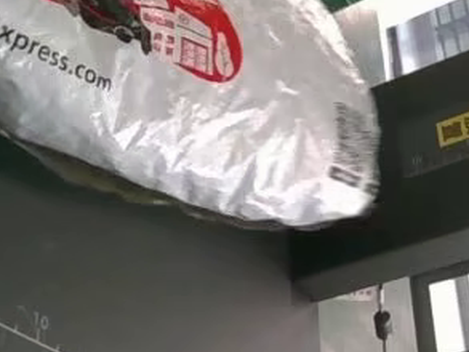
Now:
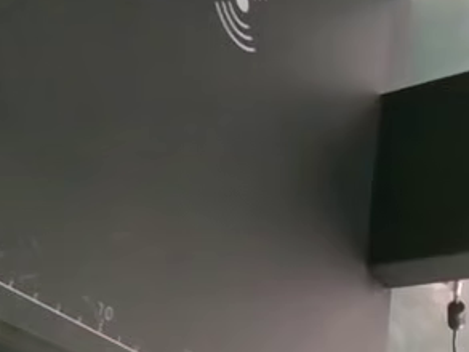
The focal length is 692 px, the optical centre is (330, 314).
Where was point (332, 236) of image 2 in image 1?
[254, 252]
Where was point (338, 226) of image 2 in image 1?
[259, 243]
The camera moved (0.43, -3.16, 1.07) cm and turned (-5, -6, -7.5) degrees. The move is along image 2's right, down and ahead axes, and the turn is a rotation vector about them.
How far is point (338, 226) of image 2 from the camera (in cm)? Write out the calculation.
Match in image 1: (259, 243)
Lens distortion: small
With the camera's turn undone = (259, 243) rotated by (5, 6, 7.5) degrees = (345, 178)
Parallax in y = 178 - 226 = -48 px
Pixels from centre = 178 - 314 = -136 px
Depth = (focal length * move down - pixels from centre * move ahead) / parallax = (692 * (-3.16) - (-136) * 1.07) / (-48) = (-2186.72 - (-145.52)) / (-48) = -2041.2 / (-48) = 42.5 cm
